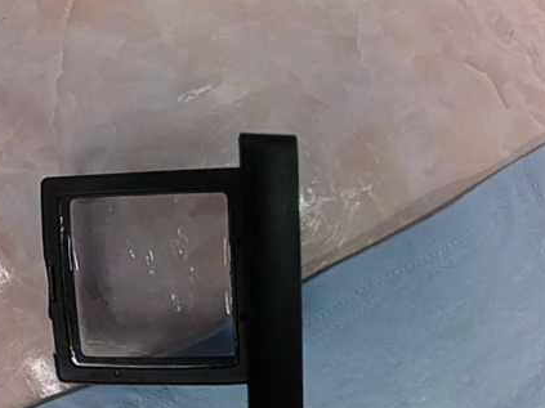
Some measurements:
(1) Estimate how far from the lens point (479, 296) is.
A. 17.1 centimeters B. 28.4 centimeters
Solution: A
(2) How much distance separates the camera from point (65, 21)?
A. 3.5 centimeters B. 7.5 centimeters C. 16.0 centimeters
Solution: C
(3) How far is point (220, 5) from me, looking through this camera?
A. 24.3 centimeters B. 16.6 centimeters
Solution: B
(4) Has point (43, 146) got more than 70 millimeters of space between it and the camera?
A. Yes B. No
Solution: A
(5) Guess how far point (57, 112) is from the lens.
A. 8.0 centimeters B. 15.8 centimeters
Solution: B
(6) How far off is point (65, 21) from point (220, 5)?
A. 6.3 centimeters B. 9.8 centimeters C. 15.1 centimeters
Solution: A
